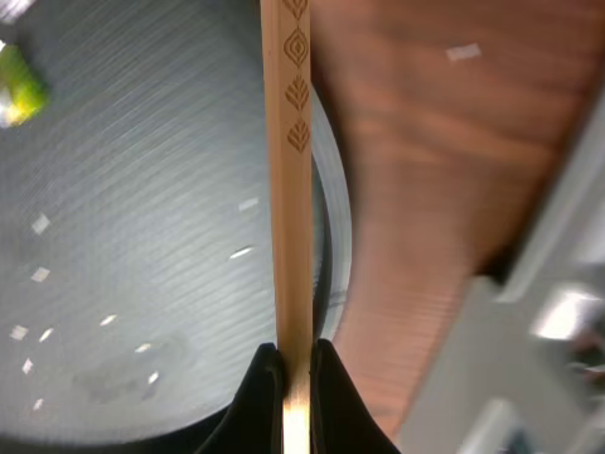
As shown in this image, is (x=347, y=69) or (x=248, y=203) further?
(x=248, y=203)

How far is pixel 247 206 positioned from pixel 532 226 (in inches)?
6.18

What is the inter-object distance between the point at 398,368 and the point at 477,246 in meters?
0.099

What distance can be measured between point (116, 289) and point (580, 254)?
23.6 centimetres

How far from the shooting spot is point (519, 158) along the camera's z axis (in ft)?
0.688

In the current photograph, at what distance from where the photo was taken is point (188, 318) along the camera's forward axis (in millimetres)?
246

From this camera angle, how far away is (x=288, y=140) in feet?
0.239

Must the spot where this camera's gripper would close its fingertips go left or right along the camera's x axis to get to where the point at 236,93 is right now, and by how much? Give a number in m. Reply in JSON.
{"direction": "left", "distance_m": 0.029}

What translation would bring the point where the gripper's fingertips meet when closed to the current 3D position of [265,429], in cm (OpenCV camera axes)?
(-0.5, -0.1, -2.8)

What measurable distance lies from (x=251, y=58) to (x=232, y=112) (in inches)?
1.03

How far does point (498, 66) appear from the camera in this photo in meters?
0.189

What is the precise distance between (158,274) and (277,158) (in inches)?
7.08

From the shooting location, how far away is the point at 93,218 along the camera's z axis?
8.47 inches

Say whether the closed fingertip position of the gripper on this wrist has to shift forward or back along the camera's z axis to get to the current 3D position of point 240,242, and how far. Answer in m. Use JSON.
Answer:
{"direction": "forward", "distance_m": 0.128}

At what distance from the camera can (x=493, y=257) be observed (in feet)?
0.774

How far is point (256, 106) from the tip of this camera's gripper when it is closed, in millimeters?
132

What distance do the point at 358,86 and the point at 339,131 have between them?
0.023 m

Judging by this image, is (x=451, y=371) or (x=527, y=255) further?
(x=451, y=371)

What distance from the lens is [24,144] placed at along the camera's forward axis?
196 millimetres

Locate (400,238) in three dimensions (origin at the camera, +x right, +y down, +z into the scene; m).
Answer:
(0.054, 0.007, 0.229)

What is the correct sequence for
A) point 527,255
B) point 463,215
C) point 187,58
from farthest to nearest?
1. point 463,215
2. point 527,255
3. point 187,58

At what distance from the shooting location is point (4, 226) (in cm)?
21.6

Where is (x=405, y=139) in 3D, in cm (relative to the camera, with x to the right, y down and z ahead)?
(5.1, -4.4, 20.4)

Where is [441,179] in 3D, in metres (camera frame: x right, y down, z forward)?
(0.073, -0.025, 0.214)

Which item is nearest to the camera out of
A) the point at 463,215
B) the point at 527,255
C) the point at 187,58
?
the point at 187,58

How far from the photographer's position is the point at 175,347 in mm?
256

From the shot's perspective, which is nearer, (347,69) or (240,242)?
(347,69)
